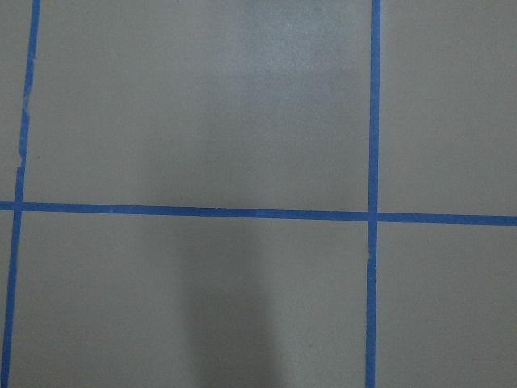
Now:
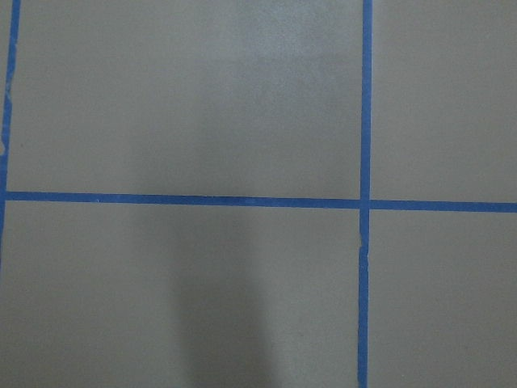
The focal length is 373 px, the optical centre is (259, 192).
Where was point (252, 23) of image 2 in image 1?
[262, 39]
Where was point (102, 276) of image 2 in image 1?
[115, 286]
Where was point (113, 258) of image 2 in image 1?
[126, 268]
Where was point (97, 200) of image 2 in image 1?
[111, 211]
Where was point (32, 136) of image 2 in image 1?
[48, 148]
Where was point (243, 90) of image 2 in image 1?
[254, 104]
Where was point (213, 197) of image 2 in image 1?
[224, 209]
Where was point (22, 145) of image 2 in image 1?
[38, 157]
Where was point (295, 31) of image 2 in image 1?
[304, 47]
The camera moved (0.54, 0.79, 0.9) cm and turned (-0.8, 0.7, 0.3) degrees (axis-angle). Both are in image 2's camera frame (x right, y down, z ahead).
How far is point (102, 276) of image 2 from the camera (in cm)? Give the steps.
Match in image 1: (115, 286)
Lens distortion: small
With the camera's turn undone = (115, 286) rotated by (0.8, -0.7, -0.3) degrees = (111, 282)
Disparity in x = 111 - 102 = 9 px, too small to triangulate
Depth by eye ~ 40.6 cm
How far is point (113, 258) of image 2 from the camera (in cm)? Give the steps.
Match in image 1: (126, 268)
Lens distortion: small
With the camera's turn undone = (126, 268) rotated by (0.8, -0.7, -0.3) degrees = (122, 264)
Disparity in x = 122 - 113 = 9 px, too small to triangulate
Depth by eye ~ 40.6 cm
